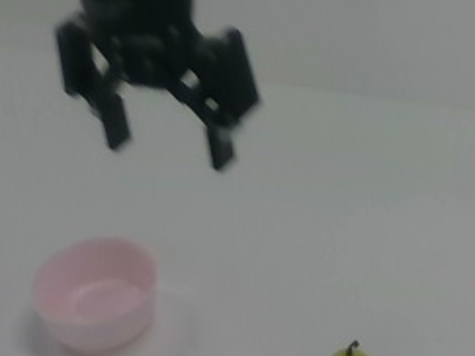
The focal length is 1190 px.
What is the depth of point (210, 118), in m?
0.791
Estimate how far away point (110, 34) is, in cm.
76.4
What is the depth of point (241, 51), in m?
0.773
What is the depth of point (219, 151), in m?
0.810
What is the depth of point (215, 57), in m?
0.758
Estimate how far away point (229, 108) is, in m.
0.776
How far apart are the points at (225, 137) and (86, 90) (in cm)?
11.6
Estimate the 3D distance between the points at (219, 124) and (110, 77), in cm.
8.5
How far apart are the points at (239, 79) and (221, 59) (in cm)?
2.3
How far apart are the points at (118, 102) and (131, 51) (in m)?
0.070
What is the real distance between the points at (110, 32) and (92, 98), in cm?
9.5
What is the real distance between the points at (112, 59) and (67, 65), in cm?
5.3
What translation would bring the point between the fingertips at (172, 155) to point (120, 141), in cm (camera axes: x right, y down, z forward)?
-3.9, -1.0, 1.9
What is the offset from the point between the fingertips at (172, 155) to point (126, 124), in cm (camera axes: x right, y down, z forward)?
-3.5, -2.3, 2.1
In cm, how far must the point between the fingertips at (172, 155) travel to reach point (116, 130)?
4.7
